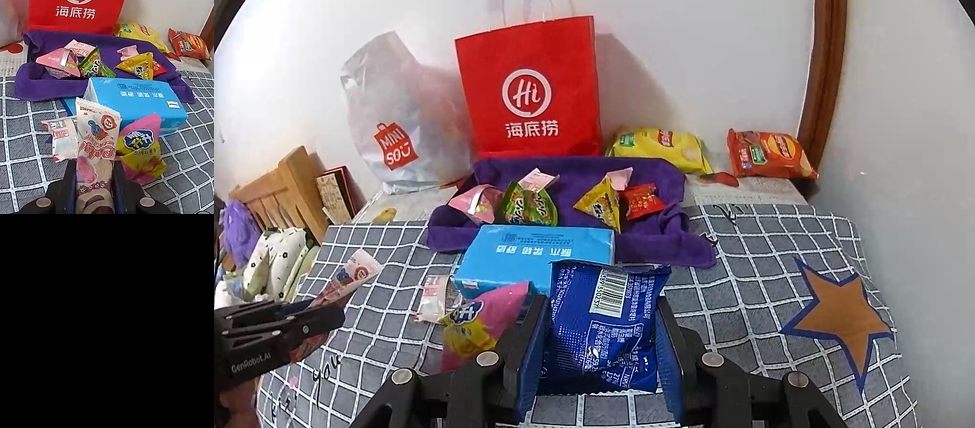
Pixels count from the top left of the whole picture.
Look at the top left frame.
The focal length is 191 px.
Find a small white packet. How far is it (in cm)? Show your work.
Position in the image: (62, 138)
Endpoints: (58, 118), (66, 159)
Apparent size = √((66 - 58)² + (159 - 118)²) = 42 px
Actual size ≈ 6.0 cm
Depth = focal length × actual size / apparent size = 191 × 6.0 / 42 = 27.3 cm
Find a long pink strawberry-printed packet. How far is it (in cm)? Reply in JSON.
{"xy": [96, 165], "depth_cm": 10.7}
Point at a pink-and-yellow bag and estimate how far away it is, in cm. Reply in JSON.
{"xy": [139, 147], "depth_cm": 21.7}
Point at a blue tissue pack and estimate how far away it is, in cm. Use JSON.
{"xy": [137, 101], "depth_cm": 27.7}
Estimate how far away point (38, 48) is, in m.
0.379
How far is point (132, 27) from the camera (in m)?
0.518
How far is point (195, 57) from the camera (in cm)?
61.9
